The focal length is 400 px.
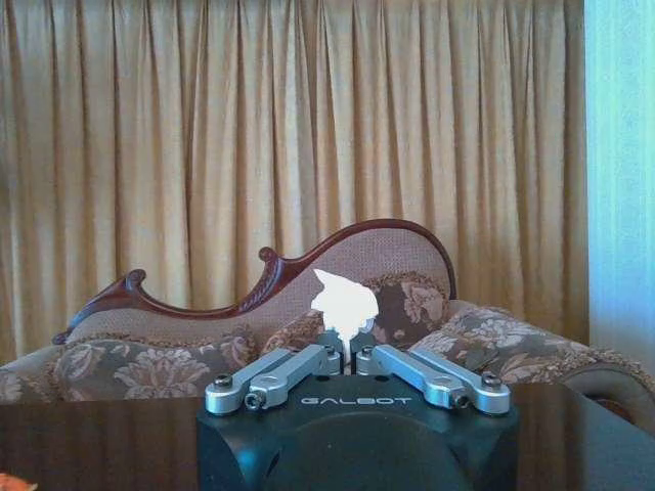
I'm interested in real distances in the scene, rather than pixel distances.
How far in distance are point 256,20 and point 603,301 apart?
2264 mm

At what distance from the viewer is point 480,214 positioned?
7.620 feet

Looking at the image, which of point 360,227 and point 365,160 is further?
point 365,160

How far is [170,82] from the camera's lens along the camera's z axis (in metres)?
2.172

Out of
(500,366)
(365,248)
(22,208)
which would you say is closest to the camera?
(500,366)

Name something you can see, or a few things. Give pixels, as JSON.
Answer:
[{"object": "white crumpled scrap", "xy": [345, 299]}]

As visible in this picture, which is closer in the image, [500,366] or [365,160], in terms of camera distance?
[500,366]

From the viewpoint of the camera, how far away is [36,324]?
216.4 centimetres

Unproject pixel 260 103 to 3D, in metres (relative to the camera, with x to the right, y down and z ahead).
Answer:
(-0.345, -0.797, 2.206)

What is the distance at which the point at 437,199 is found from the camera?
2.285 meters

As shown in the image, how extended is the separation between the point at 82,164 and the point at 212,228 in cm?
78.0

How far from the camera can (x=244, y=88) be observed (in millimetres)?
2208

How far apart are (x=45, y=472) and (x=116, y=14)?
246.9cm

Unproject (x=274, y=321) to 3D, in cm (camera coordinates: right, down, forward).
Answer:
(-19.7, 30.2, 164.1)

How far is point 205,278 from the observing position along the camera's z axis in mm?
2242

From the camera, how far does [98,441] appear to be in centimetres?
42.5

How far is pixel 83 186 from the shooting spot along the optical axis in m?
2.171

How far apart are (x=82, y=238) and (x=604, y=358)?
236.0 centimetres
